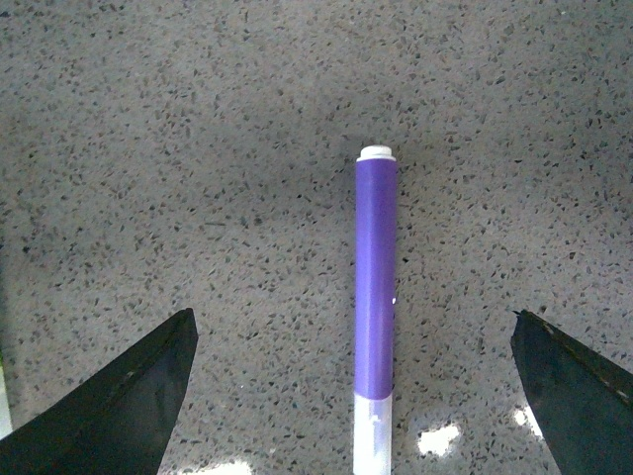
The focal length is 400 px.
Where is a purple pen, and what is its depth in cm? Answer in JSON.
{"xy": [377, 167], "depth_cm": 15.6}
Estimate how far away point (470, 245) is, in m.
0.17
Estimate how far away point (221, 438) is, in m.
0.17
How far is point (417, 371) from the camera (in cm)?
16.7
